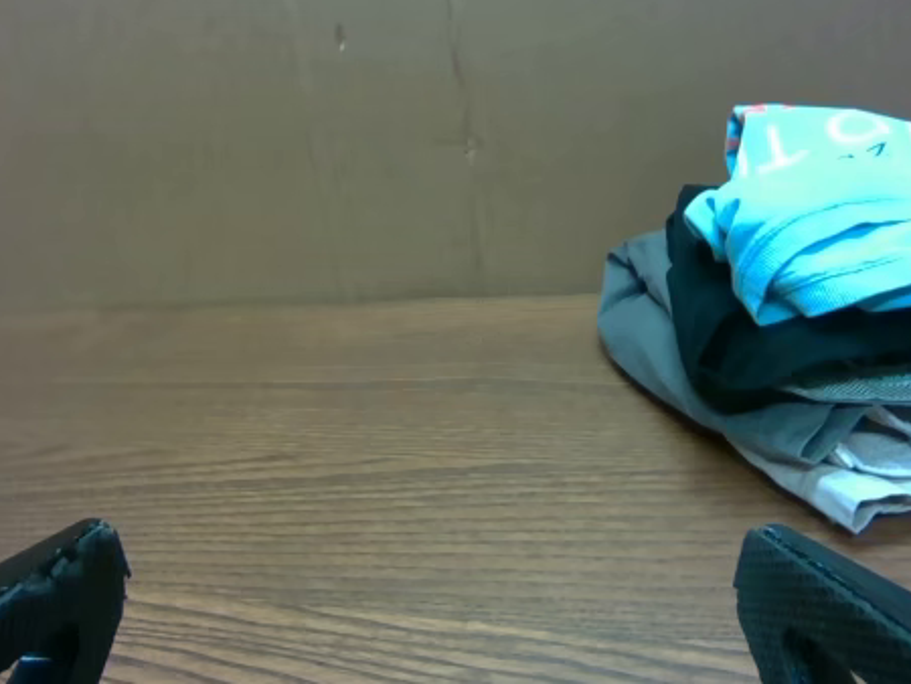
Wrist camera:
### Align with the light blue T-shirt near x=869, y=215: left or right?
Right

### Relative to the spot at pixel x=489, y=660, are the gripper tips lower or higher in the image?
Higher

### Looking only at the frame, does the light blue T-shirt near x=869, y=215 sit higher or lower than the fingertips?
Higher

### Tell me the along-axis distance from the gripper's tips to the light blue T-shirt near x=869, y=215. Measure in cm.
Approx. 24.2 cm

